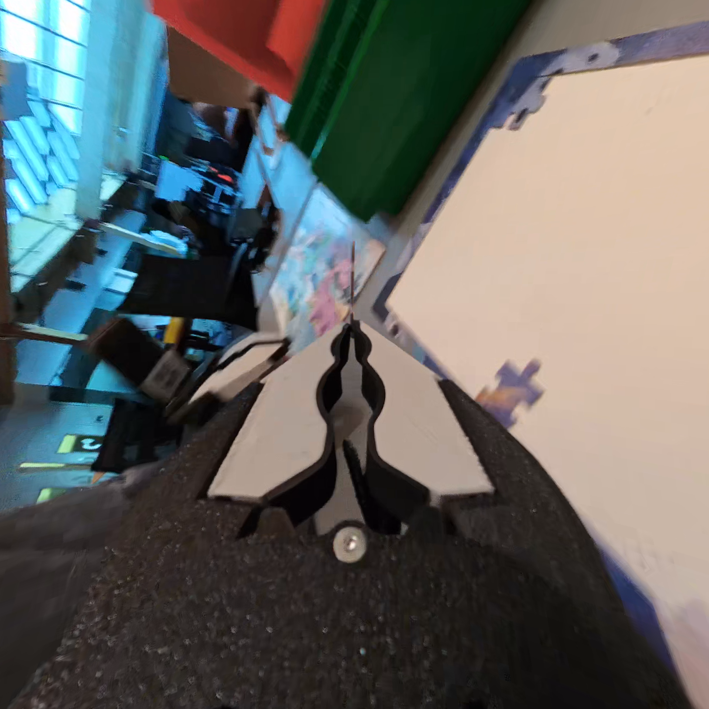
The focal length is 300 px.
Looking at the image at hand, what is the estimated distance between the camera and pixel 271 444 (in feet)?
0.243

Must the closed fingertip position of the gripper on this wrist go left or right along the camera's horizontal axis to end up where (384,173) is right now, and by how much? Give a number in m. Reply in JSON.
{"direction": "right", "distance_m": 0.028}

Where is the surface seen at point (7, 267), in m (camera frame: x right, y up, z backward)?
(-4.733, 1.188, -4.062)

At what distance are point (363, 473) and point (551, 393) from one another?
0.166 m

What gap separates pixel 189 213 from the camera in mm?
3523

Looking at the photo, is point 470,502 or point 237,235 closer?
point 470,502

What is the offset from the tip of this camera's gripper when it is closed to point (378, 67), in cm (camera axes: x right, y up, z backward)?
(1.8, 19.1, -6.1)

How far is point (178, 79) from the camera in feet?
2.627

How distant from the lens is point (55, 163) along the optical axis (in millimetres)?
4997

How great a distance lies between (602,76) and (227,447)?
0.875 ft

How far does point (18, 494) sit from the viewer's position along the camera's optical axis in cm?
401.4

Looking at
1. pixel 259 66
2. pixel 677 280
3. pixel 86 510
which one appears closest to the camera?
pixel 677 280

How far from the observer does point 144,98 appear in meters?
4.784

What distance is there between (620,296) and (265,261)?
696 mm

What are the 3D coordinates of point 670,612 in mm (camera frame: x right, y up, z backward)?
(113, -93, -107)

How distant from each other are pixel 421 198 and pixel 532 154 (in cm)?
10.0

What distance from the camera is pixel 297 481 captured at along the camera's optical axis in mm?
66

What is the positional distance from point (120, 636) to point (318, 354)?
79mm

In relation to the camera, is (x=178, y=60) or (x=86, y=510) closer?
(x=86, y=510)

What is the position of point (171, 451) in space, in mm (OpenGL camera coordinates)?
(-1244, -658, -2026)

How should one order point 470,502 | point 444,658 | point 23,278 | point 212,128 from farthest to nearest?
point 23,278 > point 212,128 > point 470,502 > point 444,658

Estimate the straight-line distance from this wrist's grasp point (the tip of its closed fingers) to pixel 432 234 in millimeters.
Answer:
151

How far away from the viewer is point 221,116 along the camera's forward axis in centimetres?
240.3

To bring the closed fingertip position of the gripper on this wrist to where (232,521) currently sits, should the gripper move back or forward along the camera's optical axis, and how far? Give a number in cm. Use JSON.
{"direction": "back", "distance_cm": 9.4}

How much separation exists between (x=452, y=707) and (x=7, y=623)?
17.10 inches

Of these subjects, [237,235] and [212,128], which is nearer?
[237,235]

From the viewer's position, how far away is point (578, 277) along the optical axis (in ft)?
0.509
